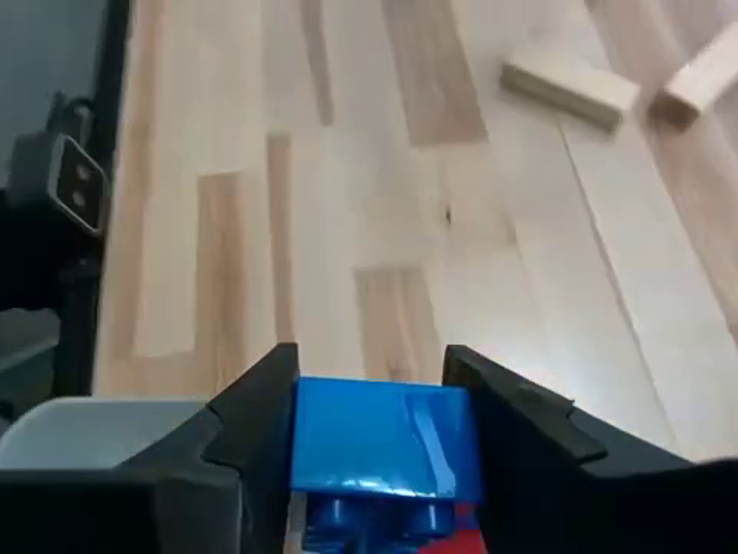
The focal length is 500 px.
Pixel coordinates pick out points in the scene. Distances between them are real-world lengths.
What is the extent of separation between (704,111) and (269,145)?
0.848 ft

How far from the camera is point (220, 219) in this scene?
287 mm

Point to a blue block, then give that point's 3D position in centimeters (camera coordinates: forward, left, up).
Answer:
(380, 443), at (7.8, -0.2, -2.6)

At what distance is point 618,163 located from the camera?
0.963ft

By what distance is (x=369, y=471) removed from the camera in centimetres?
7.6

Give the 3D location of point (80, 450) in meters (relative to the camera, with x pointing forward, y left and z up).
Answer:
(0.172, 0.104, -0.063)

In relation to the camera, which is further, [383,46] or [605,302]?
[383,46]

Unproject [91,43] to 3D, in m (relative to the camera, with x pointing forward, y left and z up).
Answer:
(0.351, 0.205, 0.172)

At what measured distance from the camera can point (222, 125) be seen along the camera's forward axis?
0.315 m

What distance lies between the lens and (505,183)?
11.44 inches

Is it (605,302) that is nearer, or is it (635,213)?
(605,302)

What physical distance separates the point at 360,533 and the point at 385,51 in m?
0.319

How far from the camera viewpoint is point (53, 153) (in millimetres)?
243

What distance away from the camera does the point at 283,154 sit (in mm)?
304

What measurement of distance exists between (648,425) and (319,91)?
0.261 meters

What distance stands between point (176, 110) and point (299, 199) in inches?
4.47

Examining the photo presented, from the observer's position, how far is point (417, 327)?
257 mm

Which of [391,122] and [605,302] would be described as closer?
[605,302]
